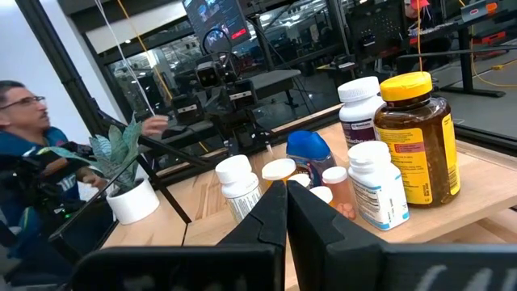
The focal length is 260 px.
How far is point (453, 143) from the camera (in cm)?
24.9
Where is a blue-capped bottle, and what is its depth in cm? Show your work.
Location: (309, 152)
Edge pixels: (297, 164), (328, 147)
Apparent size = sqrt((328 - 297)^2 + (164 - 147)^2) = 35 px
Real size ≈ 4.4 cm
Depth = focal length * real size / apparent size = 260 * 4.4 / 35 = 32.7 cm
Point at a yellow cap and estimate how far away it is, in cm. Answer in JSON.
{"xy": [409, 85], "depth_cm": 23.6}
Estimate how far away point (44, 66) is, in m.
2.43
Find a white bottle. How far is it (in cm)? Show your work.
Location: (374, 174)
Edge pixels: (366, 141), (389, 229)
Apparent size = sqrt((389 - 366)^2 + (229 - 141)^2) = 91 px
Real size ≈ 8.9 cm
Depth = focal length * real size / apparent size = 260 * 8.9 / 91 = 25.4 cm
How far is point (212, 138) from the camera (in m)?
1.08
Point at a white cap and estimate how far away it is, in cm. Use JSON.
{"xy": [361, 88], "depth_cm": 32.0}
